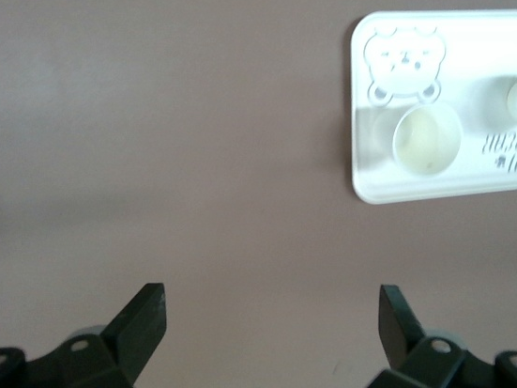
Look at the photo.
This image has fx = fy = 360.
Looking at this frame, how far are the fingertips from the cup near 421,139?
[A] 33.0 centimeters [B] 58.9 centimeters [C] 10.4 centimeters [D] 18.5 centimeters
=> A
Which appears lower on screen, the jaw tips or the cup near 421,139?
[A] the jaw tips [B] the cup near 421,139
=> A
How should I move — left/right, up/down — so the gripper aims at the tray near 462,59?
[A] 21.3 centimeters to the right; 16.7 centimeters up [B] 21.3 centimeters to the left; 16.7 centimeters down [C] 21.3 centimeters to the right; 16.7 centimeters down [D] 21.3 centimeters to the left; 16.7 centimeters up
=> A
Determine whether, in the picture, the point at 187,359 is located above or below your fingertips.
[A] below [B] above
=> A
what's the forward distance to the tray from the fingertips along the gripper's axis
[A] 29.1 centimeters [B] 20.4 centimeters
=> A
